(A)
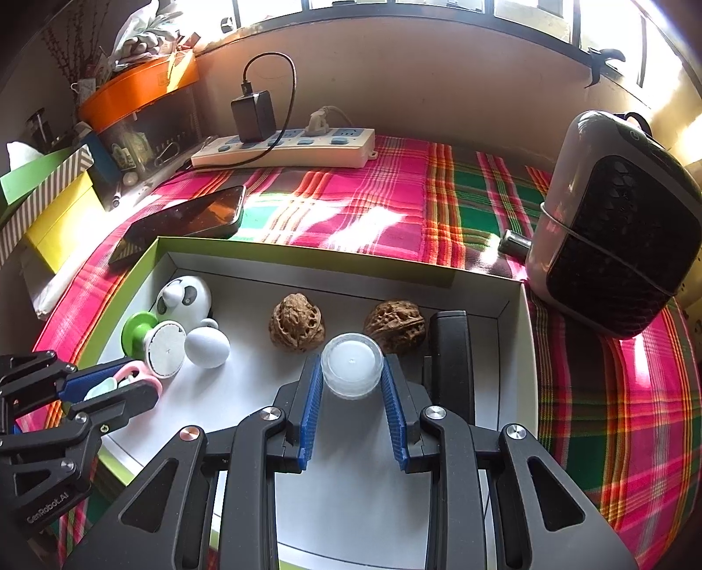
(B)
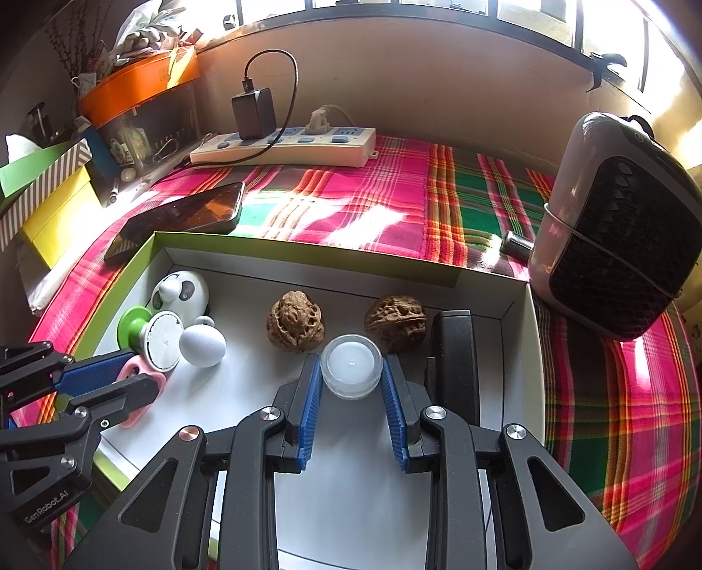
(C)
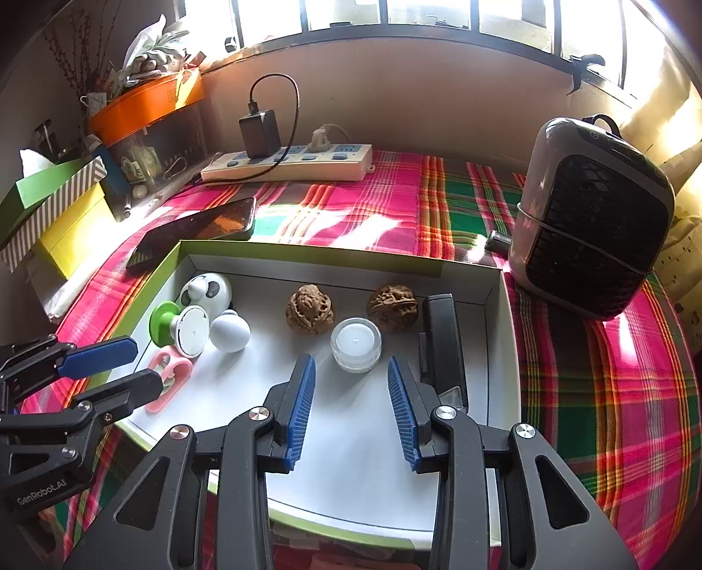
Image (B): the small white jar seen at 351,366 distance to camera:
4.4 in
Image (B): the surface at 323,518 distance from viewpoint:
3.4 in
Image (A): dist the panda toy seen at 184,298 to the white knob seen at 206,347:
1.7 in
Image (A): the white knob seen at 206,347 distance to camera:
4.8 in
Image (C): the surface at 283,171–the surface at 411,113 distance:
8.9 in
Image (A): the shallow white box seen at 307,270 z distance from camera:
5.9 in
